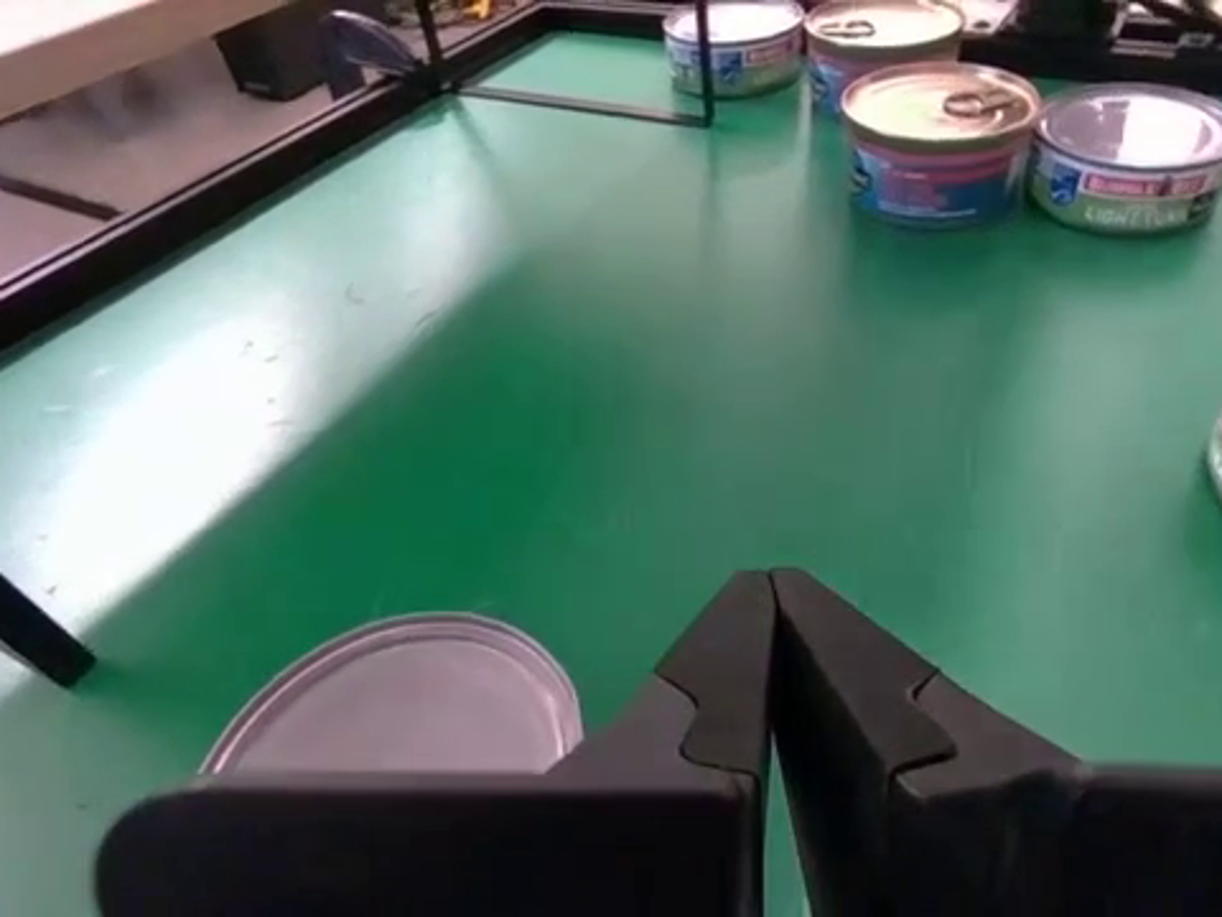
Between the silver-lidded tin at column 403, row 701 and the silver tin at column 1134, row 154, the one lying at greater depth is the silver tin.
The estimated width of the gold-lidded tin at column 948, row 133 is 3 in.
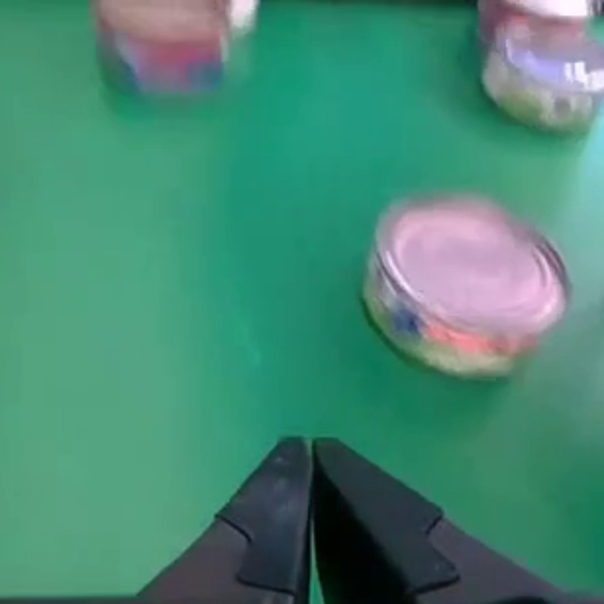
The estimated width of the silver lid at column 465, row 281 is 3 in.
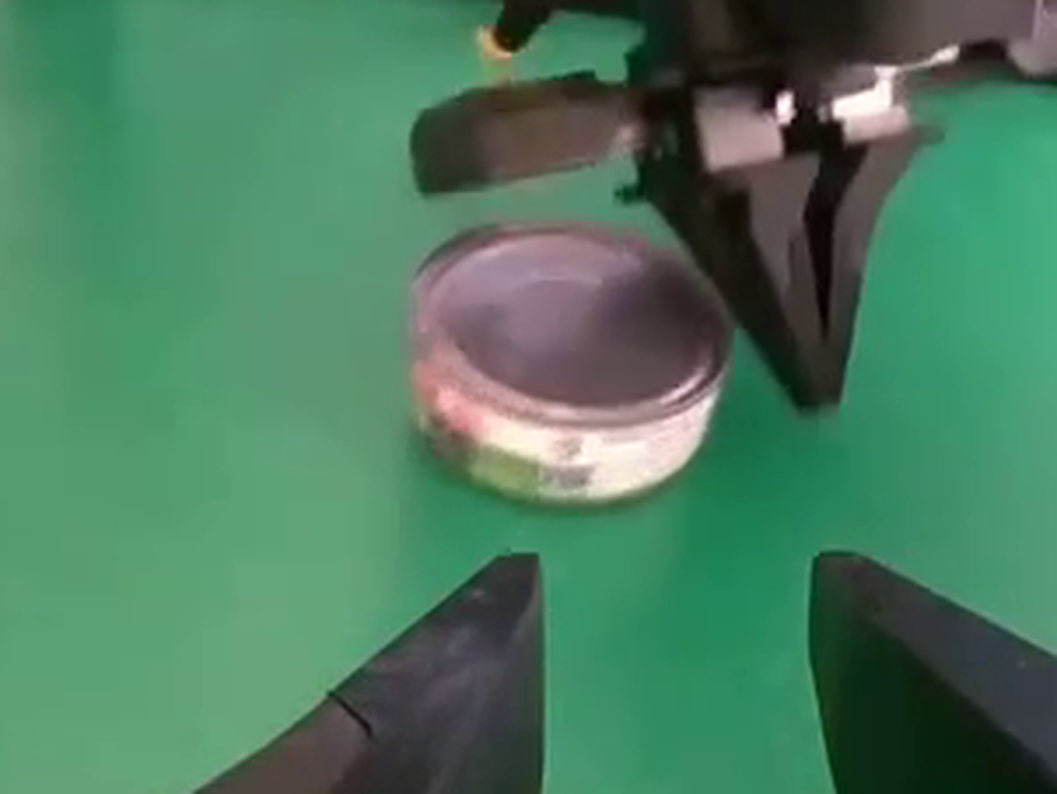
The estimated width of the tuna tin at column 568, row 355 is 3 in.
